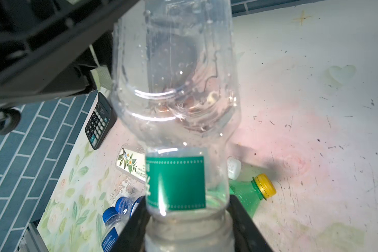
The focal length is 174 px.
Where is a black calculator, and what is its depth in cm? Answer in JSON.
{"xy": [97, 120], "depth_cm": 56.9}
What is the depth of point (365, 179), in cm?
22.7
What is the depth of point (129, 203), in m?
0.377
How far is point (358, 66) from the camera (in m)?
0.276
